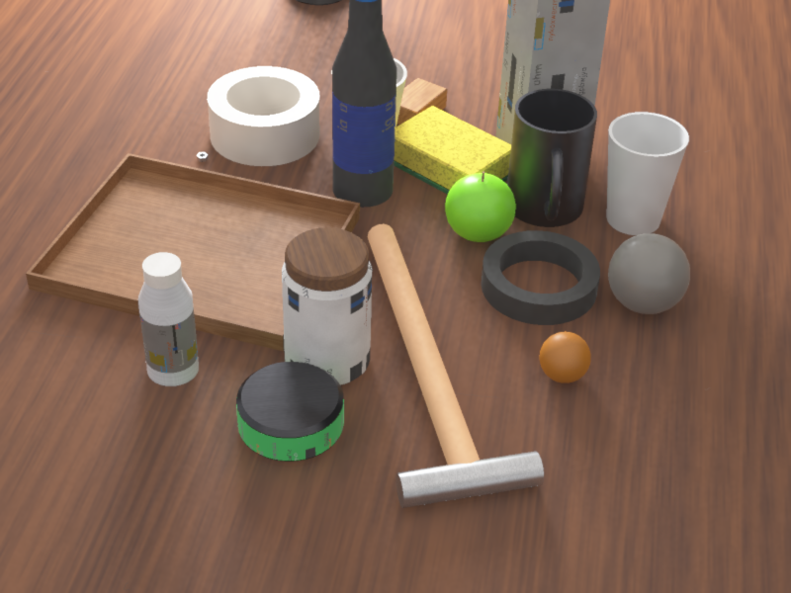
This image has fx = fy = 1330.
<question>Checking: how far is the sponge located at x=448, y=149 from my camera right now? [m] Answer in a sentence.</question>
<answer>It's about 1.32m away.</answer>
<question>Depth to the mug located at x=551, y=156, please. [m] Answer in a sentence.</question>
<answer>It's about 1.23m away.</answer>
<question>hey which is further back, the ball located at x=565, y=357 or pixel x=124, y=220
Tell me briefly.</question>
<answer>Pixel x=124, y=220.</answer>
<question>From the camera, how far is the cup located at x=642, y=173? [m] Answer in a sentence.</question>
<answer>That's 1.22m.</answer>
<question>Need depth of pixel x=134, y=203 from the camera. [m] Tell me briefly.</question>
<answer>Estimated at 1.29m.</answer>
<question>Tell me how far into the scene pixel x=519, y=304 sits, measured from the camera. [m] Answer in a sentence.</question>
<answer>The camera is 1.17m from pixel x=519, y=304.</answer>
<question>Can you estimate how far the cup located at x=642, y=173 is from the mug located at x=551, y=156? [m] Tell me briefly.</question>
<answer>Best guess: 0.08m.</answer>
